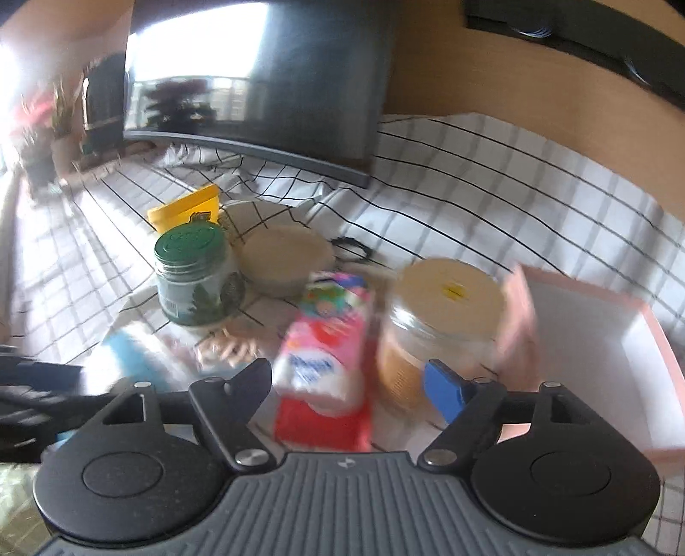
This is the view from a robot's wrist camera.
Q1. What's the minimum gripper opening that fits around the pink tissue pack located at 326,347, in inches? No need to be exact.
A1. 2 in.

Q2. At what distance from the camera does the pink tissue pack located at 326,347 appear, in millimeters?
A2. 227 mm.

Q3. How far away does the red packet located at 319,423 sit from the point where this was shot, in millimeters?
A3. 212 mm.

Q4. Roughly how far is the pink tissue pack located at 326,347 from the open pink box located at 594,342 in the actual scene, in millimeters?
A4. 315 mm.

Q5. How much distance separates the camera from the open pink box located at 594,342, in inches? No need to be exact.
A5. 11 in.

